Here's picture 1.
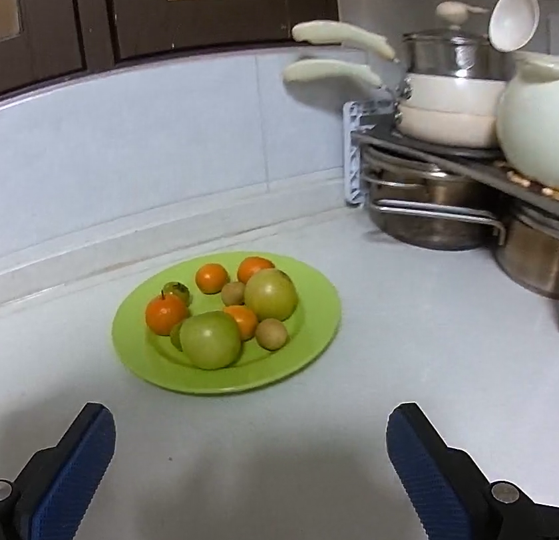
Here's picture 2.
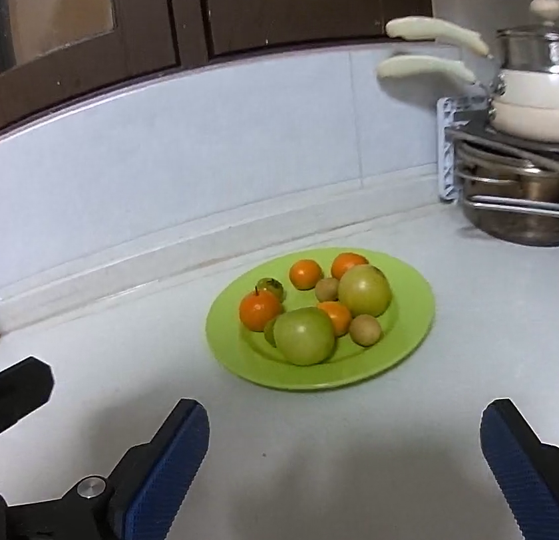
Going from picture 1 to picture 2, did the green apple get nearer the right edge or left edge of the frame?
right edge

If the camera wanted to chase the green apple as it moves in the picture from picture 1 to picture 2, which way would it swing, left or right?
right

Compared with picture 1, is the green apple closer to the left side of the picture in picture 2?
no

